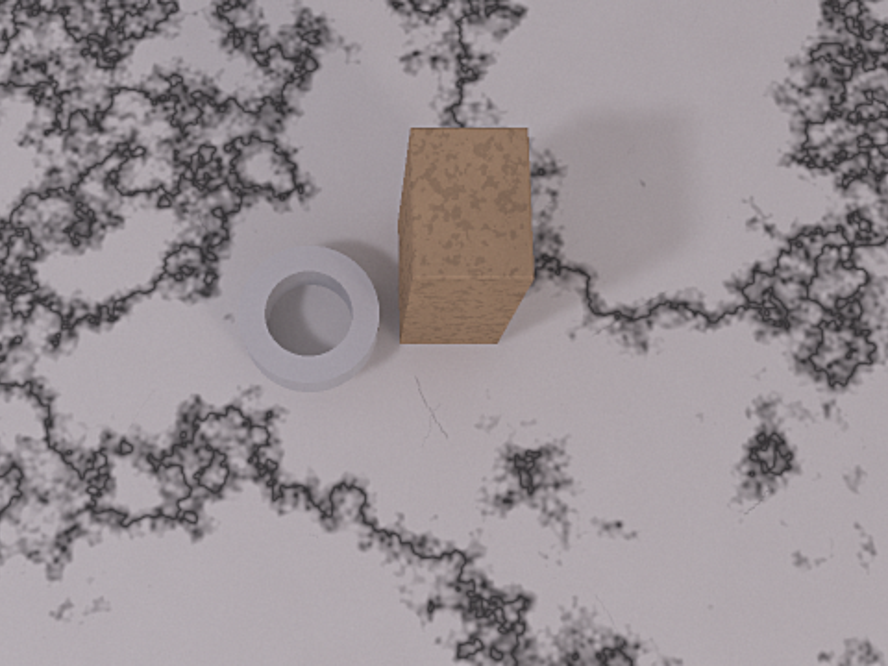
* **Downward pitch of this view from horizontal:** 76°
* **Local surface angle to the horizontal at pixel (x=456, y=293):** 90°
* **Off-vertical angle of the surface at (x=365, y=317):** 90°
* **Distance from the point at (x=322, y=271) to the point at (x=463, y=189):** 3 inches
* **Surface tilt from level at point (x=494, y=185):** 0°
